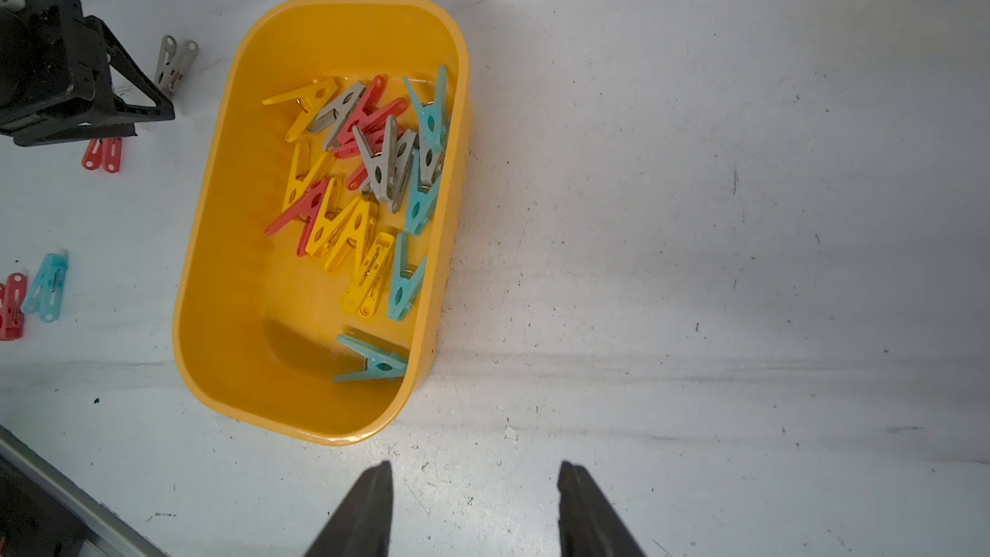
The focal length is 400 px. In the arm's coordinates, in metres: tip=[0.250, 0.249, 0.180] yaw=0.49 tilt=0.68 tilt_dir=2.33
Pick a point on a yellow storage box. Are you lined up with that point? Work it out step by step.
Yellow storage box: at (245, 334)
Spot straight below the gripper: (536, 397)
Gap right in the image ≈ -0.208 m
Gap up in the image ≈ 0.036 m
Image right, in the arm's axes = (cos(yaw), sin(yaw)) = (cos(0.49), sin(0.49)) = (0.882, 0.471)
Image up, in the arm's axes = (-sin(yaw), cos(yaw)) = (-0.471, 0.882)
Move = gap right × image right + gap up × image up = -0.208 × (0.882, 0.471) + 0.036 × (-0.471, 0.882) = (-0.200, -0.066) m
New position = tip + move = (0.250, 0.249) + (-0.200, -0.066) = (0.050, 0.183) m
Distance to move = √((-0.200)² + (-0.066)²) = 0.211 m
Lined up (within 0.02 m)? 0.211 ≥ 0.02, so no
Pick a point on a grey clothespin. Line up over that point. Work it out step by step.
Grey clothespin: at (172, 61)
Spot straight below the gripper: (536, 397)
Gap right in the image ≈ -0.321 m
Gap up in the image ≈ 0.265 m
Image right, in the arm's axes = (cos(yaw), sin(yaw)) = (cos(0.49), sin(0.49)) = (0.882, 0.471)
Image up, in the arm's axes = (-sin(yaw), cos(yaw)) = (-0.471, 0.882)
Move = gap right × image right + gap up × image up = -0.321 × (0.882, 0.471) + 0.265 × (-0.471, 0.882) = (-0.408, 0.083) m
New position = tip + move = (0.250, 0.249) + (-0.408, 0.083) = (-0.158, 0.332) m
Distance to move = √((-0.408)² + 0.083²) = 0.416 m
Lined up to begin with (within 0.02 m)? 0.416 ≥ 0.02, so no
